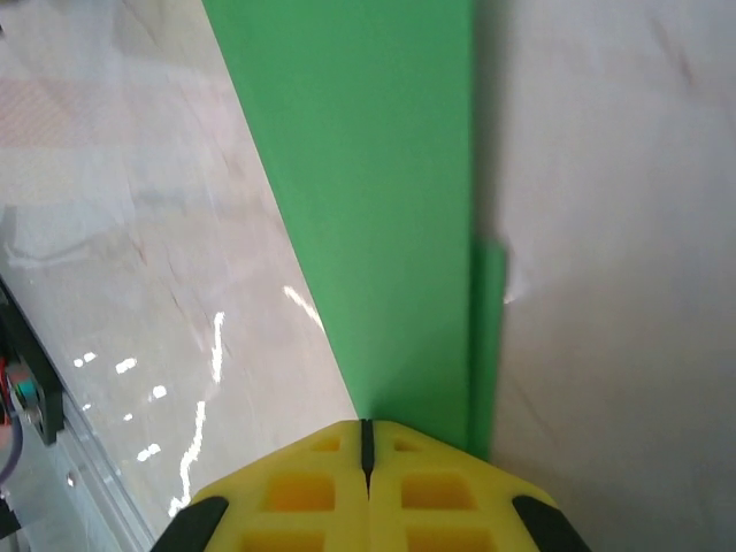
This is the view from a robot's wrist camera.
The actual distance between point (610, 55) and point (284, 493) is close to 7.5 centimetres.
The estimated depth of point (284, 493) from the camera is 7.1 centimetres.
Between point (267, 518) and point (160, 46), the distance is 10.8 centimetres.
